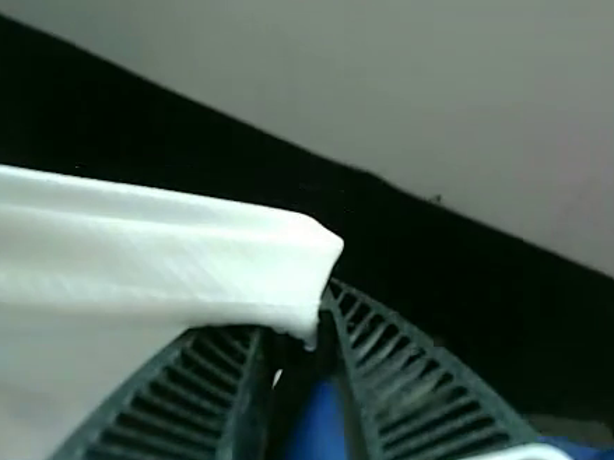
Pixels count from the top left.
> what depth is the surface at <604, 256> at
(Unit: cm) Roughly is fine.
About 44 centimeters from the camera.
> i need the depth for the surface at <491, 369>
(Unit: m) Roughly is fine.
Approximately 0.38 meters.
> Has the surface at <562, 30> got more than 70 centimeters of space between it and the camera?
No.
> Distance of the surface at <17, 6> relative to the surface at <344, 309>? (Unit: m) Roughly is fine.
Roughly 0.34 meters.
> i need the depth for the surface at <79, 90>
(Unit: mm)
Around 384 millimeters.
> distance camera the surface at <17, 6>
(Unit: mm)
It's about 373 millimeters away.
